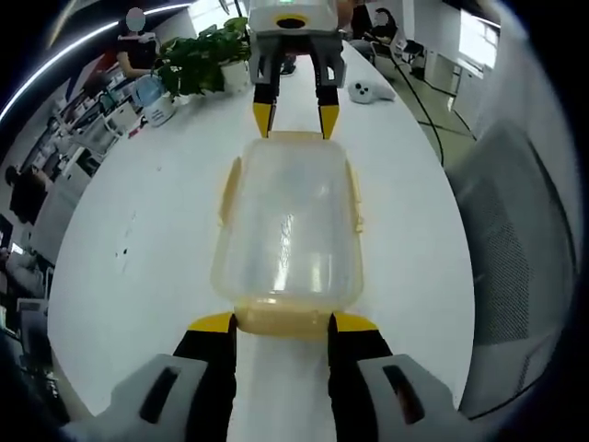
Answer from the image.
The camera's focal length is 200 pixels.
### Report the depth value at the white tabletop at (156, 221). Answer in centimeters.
30 centimeters.

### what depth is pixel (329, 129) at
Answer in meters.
0.19 meters.

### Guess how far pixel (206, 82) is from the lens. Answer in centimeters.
44 centimeters.

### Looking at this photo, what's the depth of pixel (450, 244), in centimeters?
21 centimeters.

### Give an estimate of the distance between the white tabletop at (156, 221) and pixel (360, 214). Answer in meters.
0.34 meters.

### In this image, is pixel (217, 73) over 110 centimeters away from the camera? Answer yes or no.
No.

